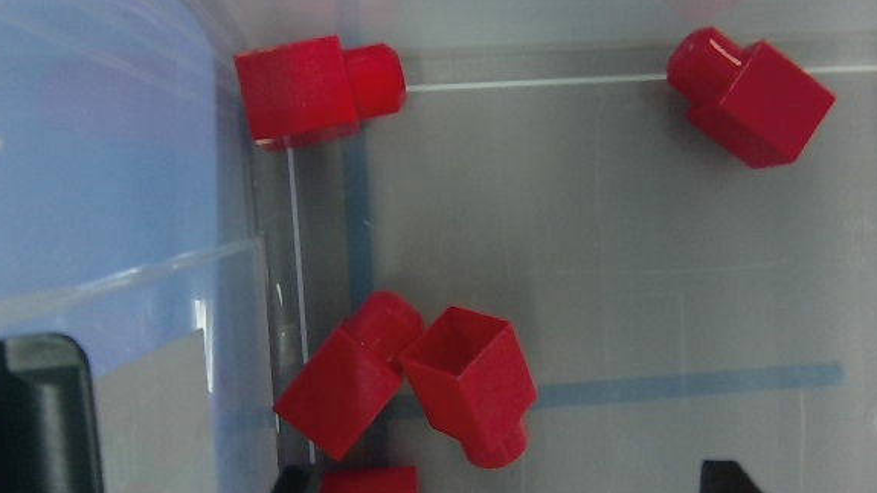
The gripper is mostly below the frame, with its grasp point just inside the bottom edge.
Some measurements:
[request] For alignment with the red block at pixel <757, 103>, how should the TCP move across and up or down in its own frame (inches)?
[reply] right by 4.0in / up by 3.7in
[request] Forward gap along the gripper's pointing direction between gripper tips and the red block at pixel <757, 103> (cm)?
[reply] 11.9cm
